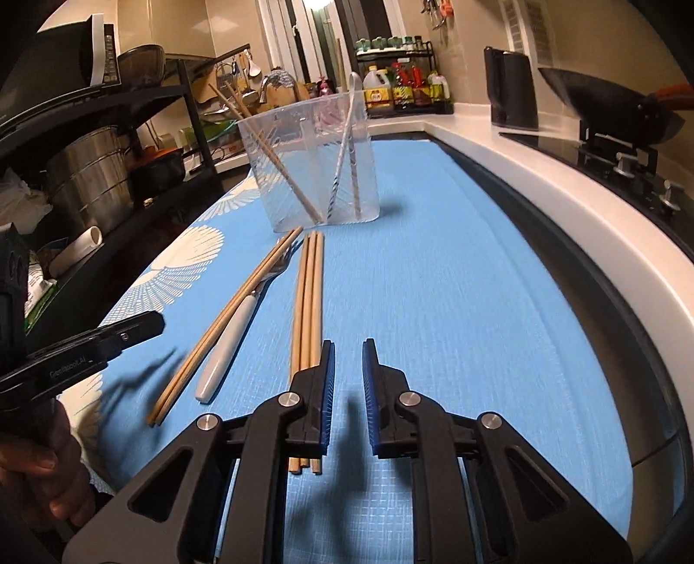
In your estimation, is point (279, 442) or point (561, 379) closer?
point (279, 442)

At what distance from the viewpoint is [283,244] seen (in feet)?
0.88

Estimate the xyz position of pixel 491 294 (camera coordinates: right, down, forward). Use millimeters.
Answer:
(108, 7, 178)

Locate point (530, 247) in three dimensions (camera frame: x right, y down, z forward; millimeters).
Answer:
(178, -36, 211)

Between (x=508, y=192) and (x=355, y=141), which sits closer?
(x=355, y=141)

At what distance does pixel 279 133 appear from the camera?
25.3cm

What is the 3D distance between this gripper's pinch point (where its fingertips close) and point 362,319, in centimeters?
5.9

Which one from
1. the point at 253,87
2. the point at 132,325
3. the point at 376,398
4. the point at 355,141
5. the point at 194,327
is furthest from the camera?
the point at 253,87

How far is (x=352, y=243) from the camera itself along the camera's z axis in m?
0.27

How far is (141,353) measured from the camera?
195mm

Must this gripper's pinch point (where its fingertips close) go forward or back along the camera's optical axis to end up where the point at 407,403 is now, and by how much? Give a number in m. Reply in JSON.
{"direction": "back", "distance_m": 0.054}

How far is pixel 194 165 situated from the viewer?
102.7cm

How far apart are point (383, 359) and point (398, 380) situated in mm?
66

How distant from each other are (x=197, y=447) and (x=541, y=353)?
0.585 ft

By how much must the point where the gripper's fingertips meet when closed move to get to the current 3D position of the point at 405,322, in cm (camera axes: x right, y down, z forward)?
(3.8, -1.1, 4.7)

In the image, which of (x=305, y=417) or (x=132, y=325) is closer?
(x=305, y=417)

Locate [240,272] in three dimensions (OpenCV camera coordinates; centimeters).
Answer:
(-11.5, -1.4, 27.3)

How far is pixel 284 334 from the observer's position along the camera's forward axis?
18.6 cm

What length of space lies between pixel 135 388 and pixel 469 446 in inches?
9.53

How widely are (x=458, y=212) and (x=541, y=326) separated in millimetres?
179

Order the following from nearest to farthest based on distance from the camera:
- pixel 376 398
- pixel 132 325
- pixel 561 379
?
pixel 376 398
pixel 561 379
pixel 132 325

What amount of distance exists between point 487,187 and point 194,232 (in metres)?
0.48

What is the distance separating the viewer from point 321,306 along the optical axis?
20.4 centimetres

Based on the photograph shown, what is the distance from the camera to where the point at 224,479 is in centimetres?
5.6

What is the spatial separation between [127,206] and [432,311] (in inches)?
32.85

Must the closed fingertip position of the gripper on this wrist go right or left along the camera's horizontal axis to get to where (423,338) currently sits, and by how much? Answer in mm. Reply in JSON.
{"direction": "right", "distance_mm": 48}

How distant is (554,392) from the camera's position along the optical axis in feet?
0.35
